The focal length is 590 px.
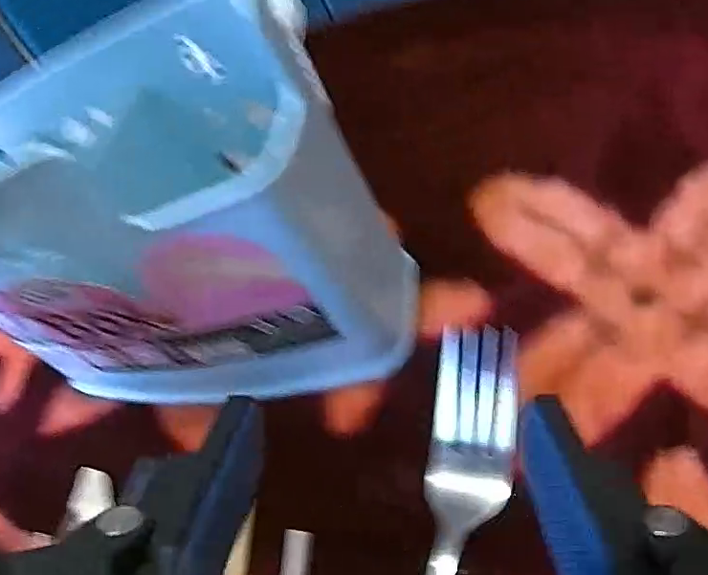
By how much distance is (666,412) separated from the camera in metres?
0.168

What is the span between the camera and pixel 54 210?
6.03 inches

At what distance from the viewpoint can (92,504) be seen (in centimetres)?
22.1

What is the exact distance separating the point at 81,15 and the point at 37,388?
1.876 ft

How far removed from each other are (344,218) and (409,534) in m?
0.106

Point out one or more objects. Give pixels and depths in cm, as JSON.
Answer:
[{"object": "steel fork", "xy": [462, 458], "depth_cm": 17.9}]

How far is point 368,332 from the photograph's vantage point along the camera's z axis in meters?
0.210

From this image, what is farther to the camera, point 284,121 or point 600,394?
point 600,394

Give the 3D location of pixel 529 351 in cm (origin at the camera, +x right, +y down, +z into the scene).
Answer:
(6.2, 2.3, 20.2)

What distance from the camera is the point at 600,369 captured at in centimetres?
18.7

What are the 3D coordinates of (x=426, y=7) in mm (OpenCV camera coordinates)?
(48, -192, 368)

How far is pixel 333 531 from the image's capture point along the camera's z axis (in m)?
0.187

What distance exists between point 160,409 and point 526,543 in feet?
0.563

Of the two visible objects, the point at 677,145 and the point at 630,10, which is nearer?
the point at 677,145

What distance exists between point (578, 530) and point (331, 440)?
0.139 meters

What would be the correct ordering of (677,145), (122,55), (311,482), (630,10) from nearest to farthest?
1. (122,55)
2. (311,482)
3. (677,145)
4. (630,10)

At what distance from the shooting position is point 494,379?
0.194 meters

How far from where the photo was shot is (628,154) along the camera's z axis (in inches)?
9.24
